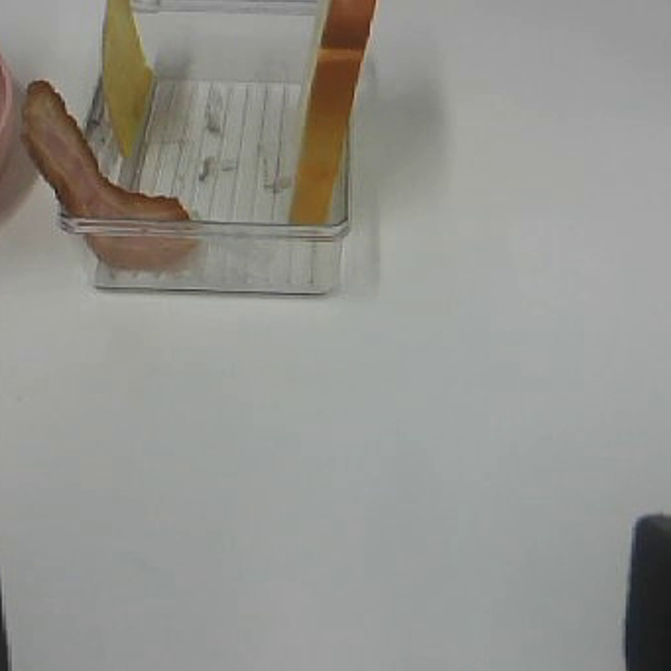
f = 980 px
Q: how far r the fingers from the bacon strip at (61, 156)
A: The bacon strip at (61, 156) is 0.353m away.
